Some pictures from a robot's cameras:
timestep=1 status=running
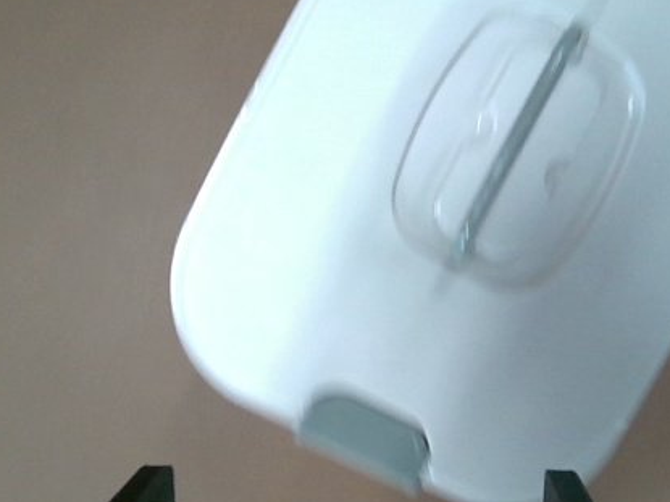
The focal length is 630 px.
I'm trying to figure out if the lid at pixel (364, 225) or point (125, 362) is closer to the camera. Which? In this photo, of the lid at pixel (364, 225) and point (125, 362), the one closer to the camera is the lid at pixel (364, 225).
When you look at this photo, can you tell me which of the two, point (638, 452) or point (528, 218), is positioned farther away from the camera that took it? Comparing how far point (638, 452) and point (528, 218) are from the camera, the farther is point (638, 452).
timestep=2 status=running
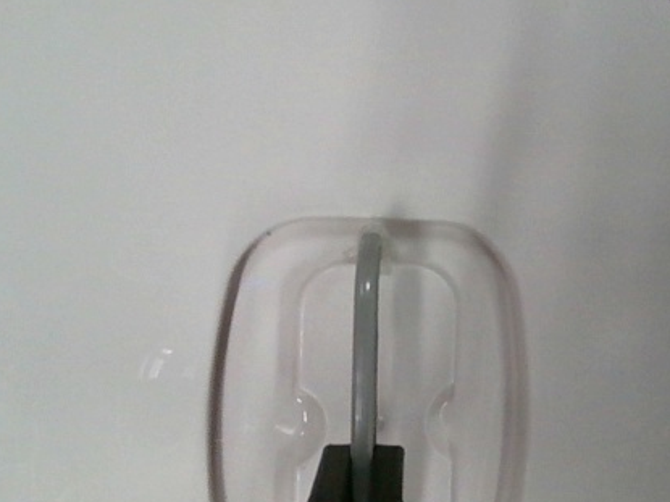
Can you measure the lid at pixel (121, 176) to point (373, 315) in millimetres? The distance from the lid at pixel (121, 176) to point (373, 315) is 86 mm.
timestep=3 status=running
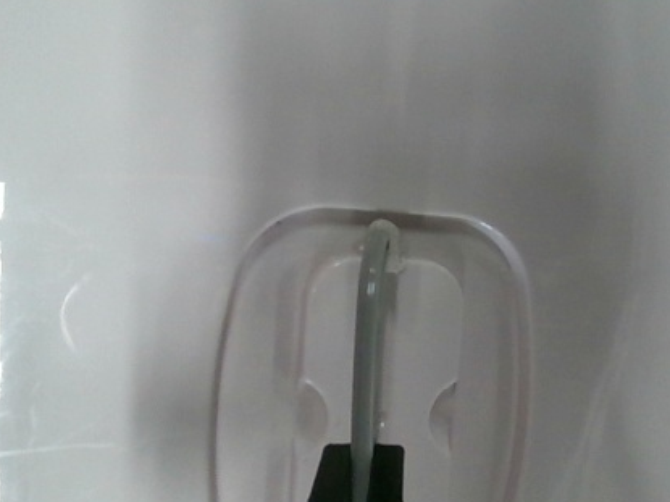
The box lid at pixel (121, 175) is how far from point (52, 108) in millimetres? Measured point to point, point (52, 108) and the box lid at pixel (121, 175) are 25 mm apart.
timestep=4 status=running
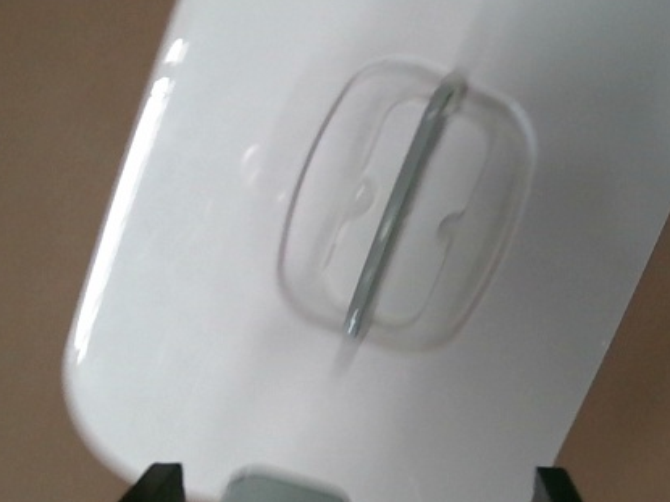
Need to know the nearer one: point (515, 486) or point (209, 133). Of point (515, 486) and point (209, 133), the lower depth value goes to point (209, 133).
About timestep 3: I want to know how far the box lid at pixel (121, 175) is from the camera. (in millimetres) Seen from the camera, the box lid at pixel (121, 175) lies at a depth of 189 mm.
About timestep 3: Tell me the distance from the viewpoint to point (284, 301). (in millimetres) Point (284, 301) sits 199 mm from the camera.
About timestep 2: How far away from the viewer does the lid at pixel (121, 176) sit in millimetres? The camera's distance to the lid at pixel (121, 176) comes out to 194 mm.
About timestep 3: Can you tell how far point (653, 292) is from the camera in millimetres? From the lens, point (653, 292) is about 202 mm away.
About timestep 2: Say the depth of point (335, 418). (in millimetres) The estimated depth of point (335, 418) from the camera is 204 mm.
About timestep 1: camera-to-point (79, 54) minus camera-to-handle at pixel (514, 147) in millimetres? The depth of point (79, 54) minus the depth of the handle at pixel (514, 147) comes out to 121 mm.
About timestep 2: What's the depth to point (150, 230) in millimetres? By my estimate, point (150, 230) is 196 mm from the camera.
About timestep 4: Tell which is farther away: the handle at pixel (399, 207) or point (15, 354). Depth comparison of the handle at pixel (399, 207) and point (15, 354): the farther is point (15, 354).
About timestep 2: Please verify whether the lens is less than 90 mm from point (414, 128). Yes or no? no
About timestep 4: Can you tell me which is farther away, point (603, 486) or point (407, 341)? Of the two, point (603, 486) and point (407, 341), the farther is point (603, 486).
